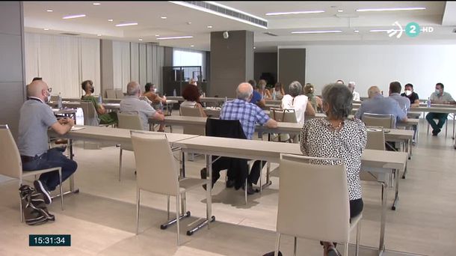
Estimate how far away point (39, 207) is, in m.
3.373
